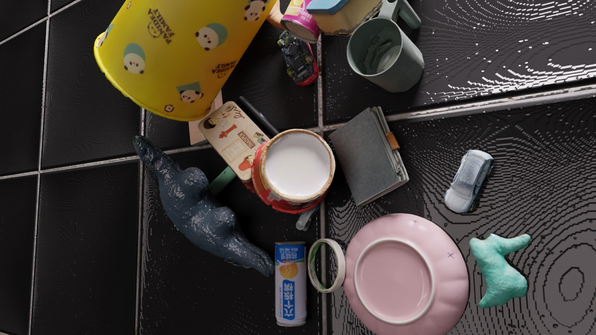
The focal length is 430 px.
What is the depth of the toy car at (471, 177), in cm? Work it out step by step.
Edge pixels: (482, 151), (454, 211)
Real span ~ 9.2 cm
Apparent span = sqrt((482 - 454)**2 + (211 - 151)**2) = 66 px
Depth = focal length * real span / apparent span = 430 * 9.2 / 66 = 59.9 cm
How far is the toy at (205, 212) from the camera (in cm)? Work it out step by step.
Edge pixels: (141, 136), (244, 267)
Real span ~ 31.4 cm
Apparent span = sqrt((244 - 141)**2 + (267 - 136)**2) = 167 px
Depth = focal length * real span / apparent span = 430 * 31.4 / 167 = 80.9 cm
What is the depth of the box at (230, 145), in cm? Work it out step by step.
Edge pixels: (198, 123), (255, 191)
Real span ~ 16.4 cm
Apparent span = sqrt((255 - 198)**2 + (191 - 123)**2) = 89 px
Depth = focal length * real span / apparent span = 430 * 16.4 / 89 = 79.2 cm
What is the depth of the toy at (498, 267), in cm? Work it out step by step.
Edge pixels: (492, 233), (492, 306)
Real span ~ 9.5 cm
Apparent span = 306 - 233 = 73 px
Depth = focal length * real span / apparent span = 430 * 9.5 / 73 = 56.0 cm
